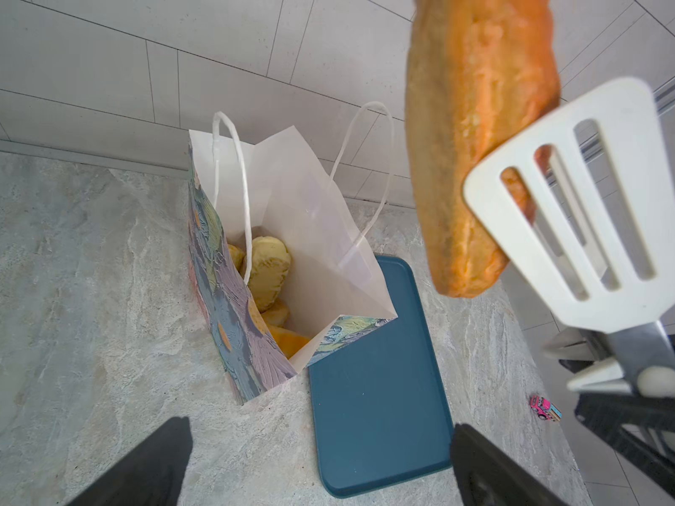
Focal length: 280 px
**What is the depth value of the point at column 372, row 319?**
Measured from the camera, the point at column 372, row 319 is 24.2cm away.

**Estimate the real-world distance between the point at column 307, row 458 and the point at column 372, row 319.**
The distance of the point at column 307, row 458 from the point at column 372, row 319 is about 28.9cm.

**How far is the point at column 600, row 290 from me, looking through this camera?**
Seen from the camera, the point at column 600, row 290 lies at a depth of 11.3cm.

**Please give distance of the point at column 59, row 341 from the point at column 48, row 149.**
As the crow flies, the point at column 59, row 341 to the point at column 48, row 149 is 30.9cm.

